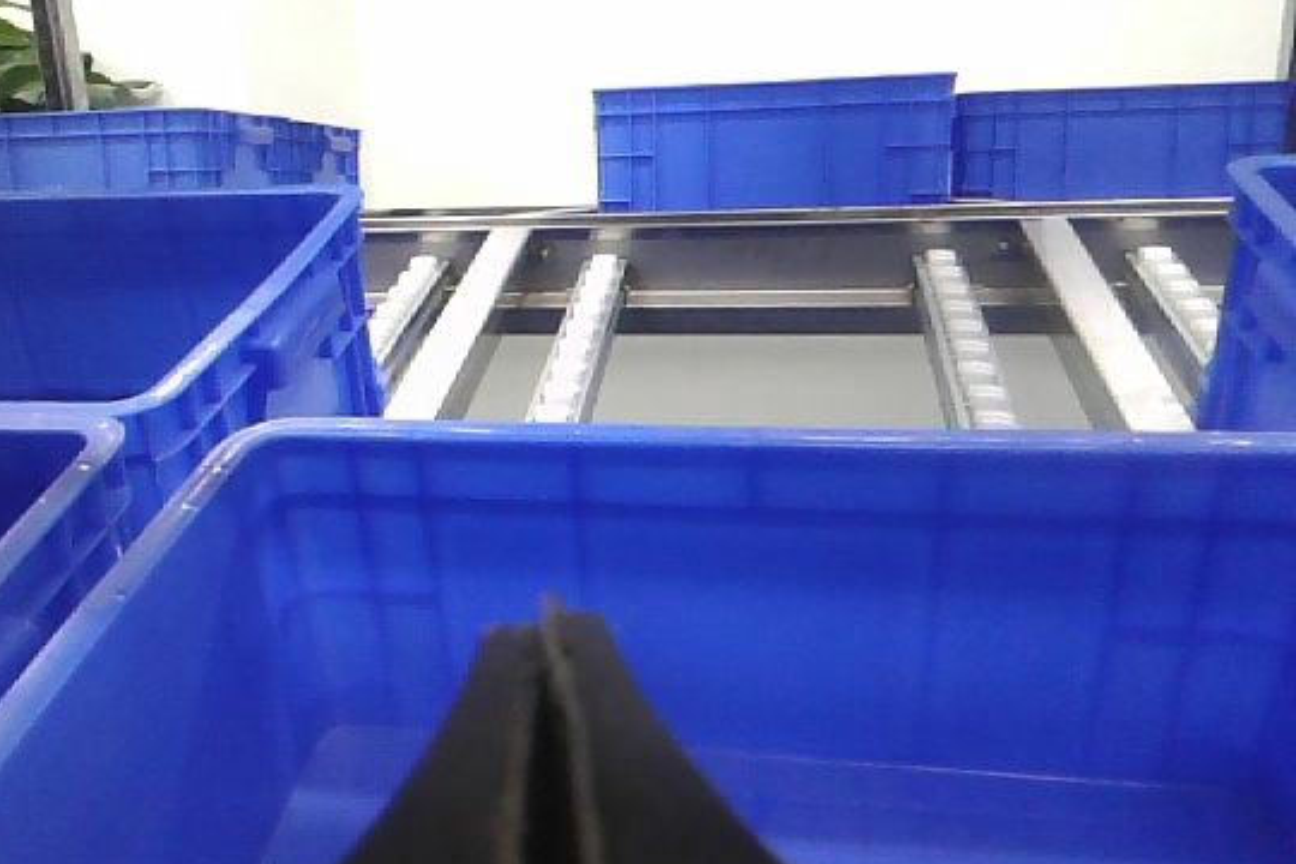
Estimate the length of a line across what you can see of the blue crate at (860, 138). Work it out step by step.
Real span: about 42.0 cm
Edge pixels: (598, 152), (948, 137)
Apparent span = sqrt((948 - 598)^2 + (152 - 137)^2) = 350 px
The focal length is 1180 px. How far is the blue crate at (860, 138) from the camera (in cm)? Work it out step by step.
Depth = focal length * real span / apparent span = 1180 * 42.0 / 350 = 141.6 cm
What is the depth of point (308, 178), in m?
1.849
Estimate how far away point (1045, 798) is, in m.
0.487
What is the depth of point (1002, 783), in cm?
49.5
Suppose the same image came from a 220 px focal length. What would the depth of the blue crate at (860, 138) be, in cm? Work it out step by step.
Depth = focal length * real span / apparent span = 220 * 42.0 / 350 = 26.4 cm
